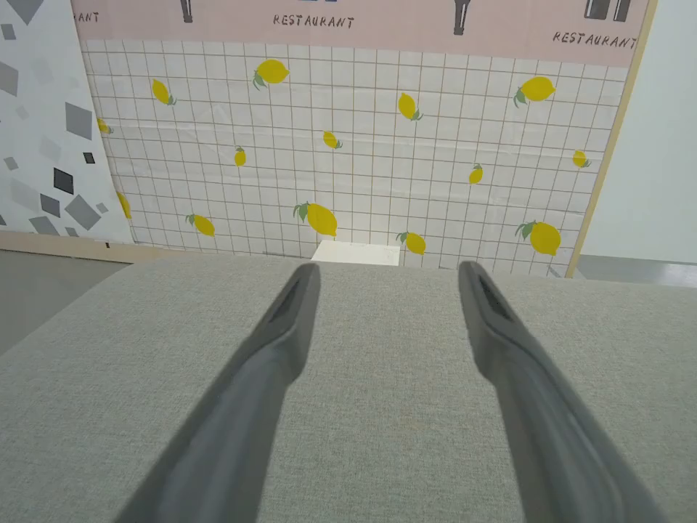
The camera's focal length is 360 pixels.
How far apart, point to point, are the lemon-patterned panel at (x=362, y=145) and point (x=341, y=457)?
Straight line: 739 mm.
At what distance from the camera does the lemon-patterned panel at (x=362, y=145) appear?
It's about 845 mm away.
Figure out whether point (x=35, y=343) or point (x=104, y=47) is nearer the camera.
Looks like point (x=35, y=343).
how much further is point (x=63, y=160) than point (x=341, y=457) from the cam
Roughly 770 mm farther from the camera.
